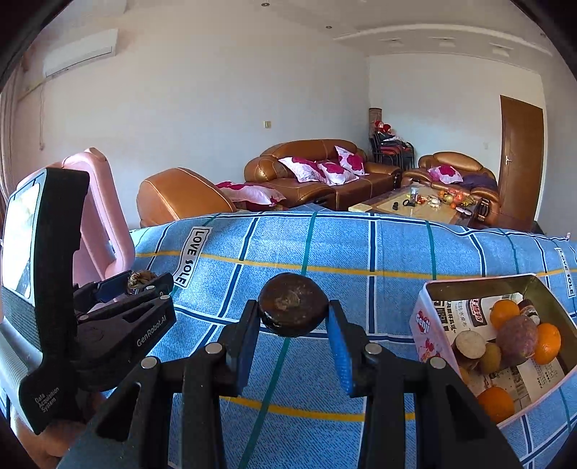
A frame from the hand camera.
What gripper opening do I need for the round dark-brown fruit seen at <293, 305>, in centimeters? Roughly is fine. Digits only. 4
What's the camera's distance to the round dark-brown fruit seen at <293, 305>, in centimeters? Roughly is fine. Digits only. 11
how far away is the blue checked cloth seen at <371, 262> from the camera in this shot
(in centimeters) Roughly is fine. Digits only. 24
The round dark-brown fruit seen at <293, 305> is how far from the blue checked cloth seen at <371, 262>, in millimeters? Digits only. 163
